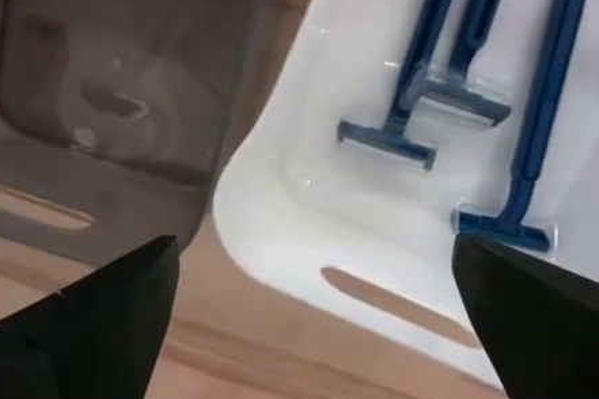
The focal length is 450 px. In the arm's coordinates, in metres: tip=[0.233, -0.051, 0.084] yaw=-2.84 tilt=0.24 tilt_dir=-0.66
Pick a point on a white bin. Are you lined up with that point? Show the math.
White bin: pixel (300, 232)
Where the gripper would land: (337, 192)
Offset right in the picture ~ -0.016 m
Offset up in the picture ~ -0.019 m
Picture right, in the arm's axes = (cos(yaw), sin(yaw)) = (cos(-2.84), sin(-2.84)) = (-0.955, -0.297)
Picture up, in the arm's axes = (-sin(yaw), cos(yaw)) = (0.297, -0.955)
Move = offset right * picture right + offset up * picture up = -0.016 * (-0.955, -0.297) + (-0.019) * (0.297, -0.955) = (0.010, 0.023) m
Goal = tip + move = (0.233, -0.051) + (0.010, 0.023) = (0.243, -0.028) m
Distance to move = sqrt(0.010**2 + 0.023**2) = 0.025 m
Lined up (within 0.02 m)? 0.025 >= 0.02, so no
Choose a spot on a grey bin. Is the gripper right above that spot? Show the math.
Grey bin: pixel (57, 92)
Where the gripper would land: (337, 192)
Offset right in the picture ~ -0.131 m
Offset up in the picture ~ 0.044 m
Picture right, in the arm's axes = (cos(yaw), sin(yaw)) = (cos(-2.84), sin(-2.84)) = (-0.955, -0.297)
Picture up, in the arm's axes = (-sin(yaw), cos(yaw)) = (0.297, -0.955)
Move = offset right * picture right + offset up * picture up = -0.131 * (-0.955, -0.297) + 0.044 * (0.297, -0.955) = (0.138, -0.003) m
Goal = tip + move = (0.233, -0.051) + (0.138, -0.003) = (0.371, -0.054) m
Distance to move = sqrt(0.138**2 + (-0.003)**2) = 0.138 m
Lined up (within 0.02 m)? 0.138 >= 0.02, so no
